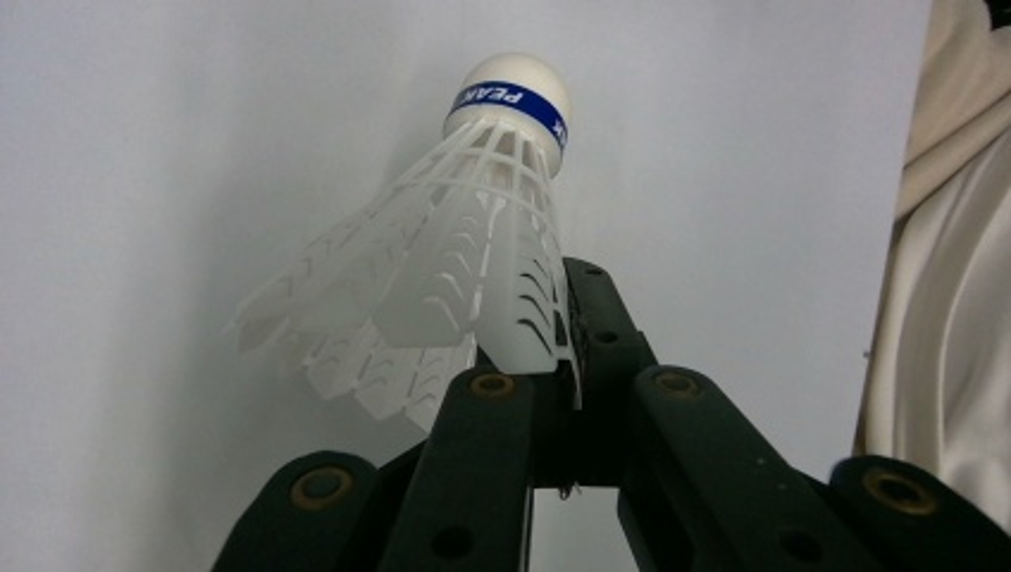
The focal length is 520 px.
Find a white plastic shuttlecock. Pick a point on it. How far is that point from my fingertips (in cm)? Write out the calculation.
Where the fingertips would meet: at (549, 320), depth: about 11.4 cm
White plastic shuttlecock: at (430, 280), depth: about 8.5 cm
Forward = object depth - fingertip depth = 8.5 - 11.4 = -2.9 cm
Right of the fingertips: about -2.2 cm
Down from the fingertips: about -0.9 cm
Total distance = sqrt(forward^2 + right^2 + down^2) = sqrt((-2.9)^2 + (-2.2)^2 + (-0.9)^2) = 3.7 cm
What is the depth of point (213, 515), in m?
0.166
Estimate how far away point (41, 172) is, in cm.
15.8
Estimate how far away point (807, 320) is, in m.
0.184
